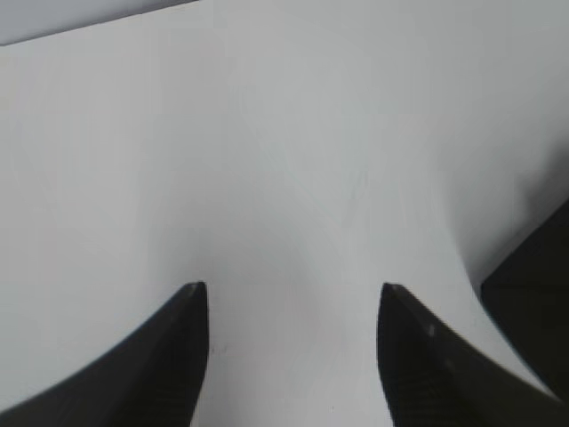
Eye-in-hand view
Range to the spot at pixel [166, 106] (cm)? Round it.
38 cm

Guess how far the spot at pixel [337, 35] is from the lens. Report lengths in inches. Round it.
15 in

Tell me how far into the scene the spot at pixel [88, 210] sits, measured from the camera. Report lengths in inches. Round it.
14 in

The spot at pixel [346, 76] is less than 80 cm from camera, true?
Yes

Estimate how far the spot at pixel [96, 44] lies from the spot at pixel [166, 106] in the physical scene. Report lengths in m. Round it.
0.09 m

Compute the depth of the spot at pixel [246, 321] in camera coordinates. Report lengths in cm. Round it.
32 cm

